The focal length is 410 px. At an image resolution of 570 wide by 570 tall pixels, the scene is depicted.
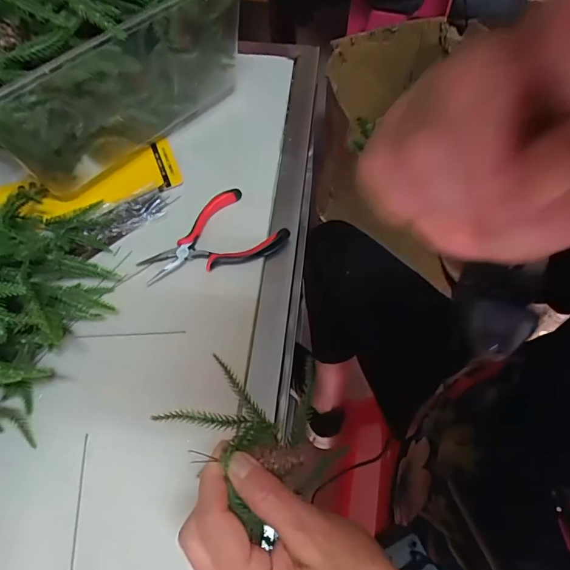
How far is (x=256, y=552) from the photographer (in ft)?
0.68

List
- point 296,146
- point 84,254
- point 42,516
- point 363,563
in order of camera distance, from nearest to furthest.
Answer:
point 363,563 < point 42,516 < point 84,254 < point 296,146

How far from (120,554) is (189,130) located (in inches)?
16.52

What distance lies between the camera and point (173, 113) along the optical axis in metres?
0.46

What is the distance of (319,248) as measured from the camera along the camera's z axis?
2.284 ft

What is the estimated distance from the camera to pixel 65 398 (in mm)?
344

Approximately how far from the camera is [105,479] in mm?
318

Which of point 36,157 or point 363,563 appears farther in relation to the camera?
point 36,157

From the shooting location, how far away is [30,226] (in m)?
0.40

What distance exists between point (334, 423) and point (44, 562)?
0.62 metres

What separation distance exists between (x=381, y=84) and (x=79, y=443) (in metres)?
1.19

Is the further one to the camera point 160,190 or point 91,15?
point 160,190

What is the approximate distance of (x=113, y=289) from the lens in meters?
0.39

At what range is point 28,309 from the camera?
316 millimetres

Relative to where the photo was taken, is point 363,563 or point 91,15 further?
point 91,15

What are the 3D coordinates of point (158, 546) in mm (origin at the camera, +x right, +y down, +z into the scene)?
(-94, 195, 301)

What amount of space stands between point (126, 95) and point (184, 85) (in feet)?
0.23

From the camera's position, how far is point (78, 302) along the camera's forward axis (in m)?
0.37

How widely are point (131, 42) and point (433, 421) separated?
46.8 centimetres

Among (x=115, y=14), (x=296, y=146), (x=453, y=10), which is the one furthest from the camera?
(x=453, y=10)

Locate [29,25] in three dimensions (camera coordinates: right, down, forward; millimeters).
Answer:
(-213, -216, 337)

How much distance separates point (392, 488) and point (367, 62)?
1.04 meters

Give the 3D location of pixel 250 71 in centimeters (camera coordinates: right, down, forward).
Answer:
(-4.6, -27.9, 52.9)
